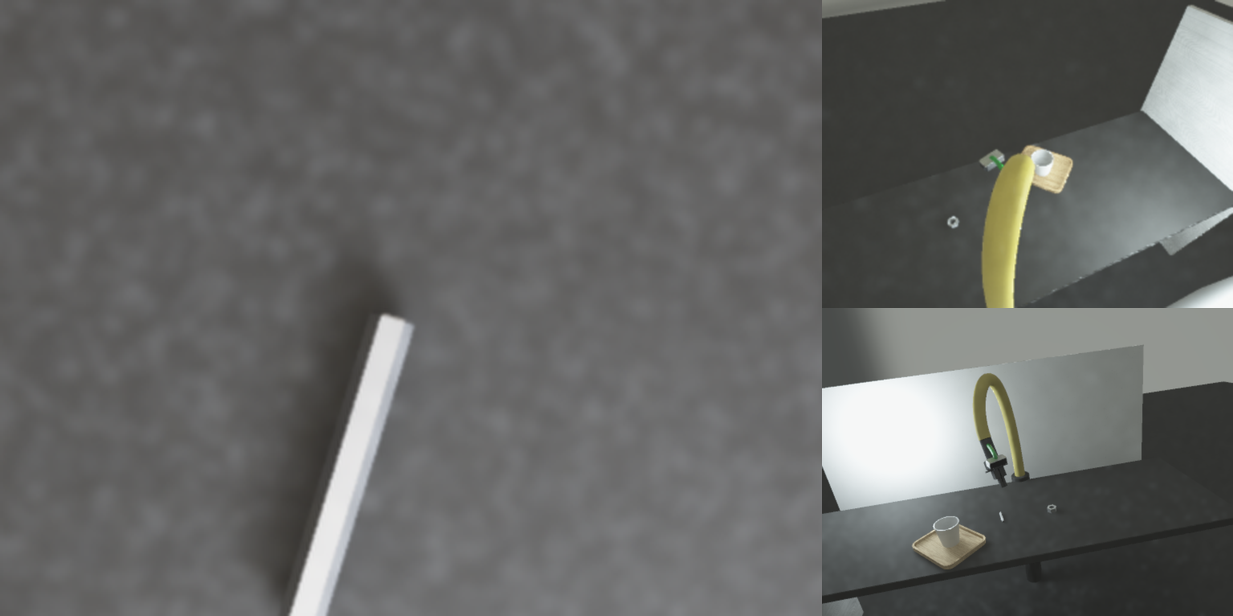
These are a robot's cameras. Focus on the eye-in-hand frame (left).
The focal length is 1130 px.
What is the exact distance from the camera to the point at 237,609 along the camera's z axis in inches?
9.21

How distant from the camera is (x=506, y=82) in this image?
0.236 meters

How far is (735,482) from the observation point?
0.241 metres

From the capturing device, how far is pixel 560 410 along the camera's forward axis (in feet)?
0.781

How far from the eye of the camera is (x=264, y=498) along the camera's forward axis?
23.4 cm

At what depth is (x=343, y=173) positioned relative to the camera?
0.769ft

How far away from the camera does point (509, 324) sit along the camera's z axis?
237mm
